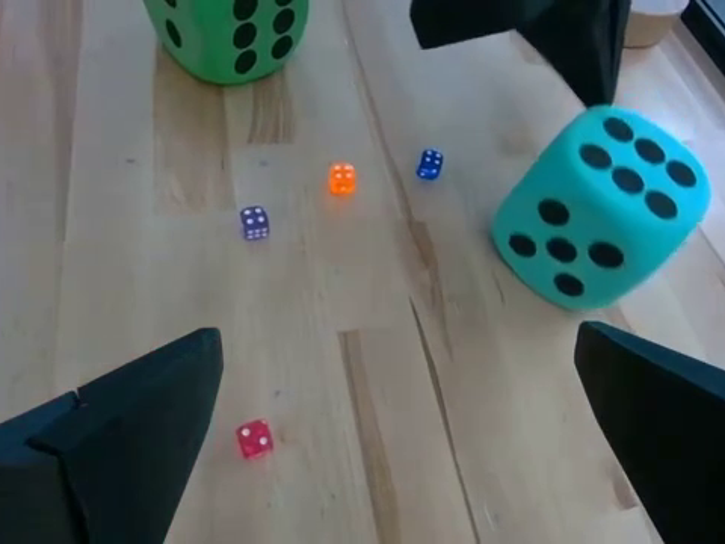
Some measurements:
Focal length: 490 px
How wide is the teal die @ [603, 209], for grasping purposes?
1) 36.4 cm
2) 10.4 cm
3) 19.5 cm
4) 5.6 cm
2) 10.4 cm
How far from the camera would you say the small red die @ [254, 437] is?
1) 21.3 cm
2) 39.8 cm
1) 21.3 cm
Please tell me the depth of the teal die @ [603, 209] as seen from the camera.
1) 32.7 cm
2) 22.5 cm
2) 22.5 cm
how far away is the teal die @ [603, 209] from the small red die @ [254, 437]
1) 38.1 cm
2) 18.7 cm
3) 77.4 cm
2) 18.7 cm
